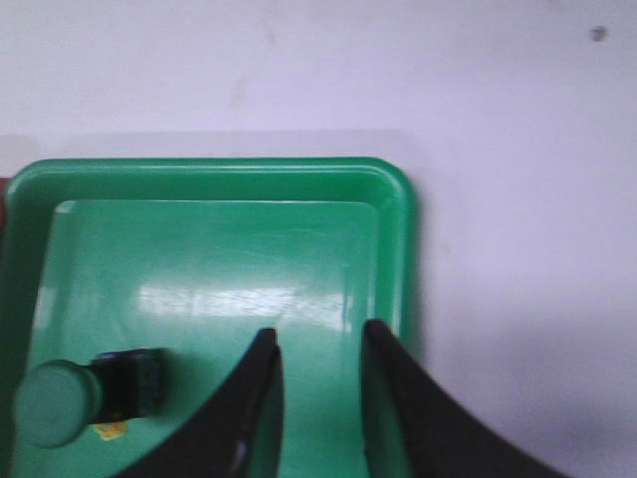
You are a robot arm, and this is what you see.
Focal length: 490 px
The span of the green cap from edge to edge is 4.0 cm.
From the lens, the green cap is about 21.7 cm away.
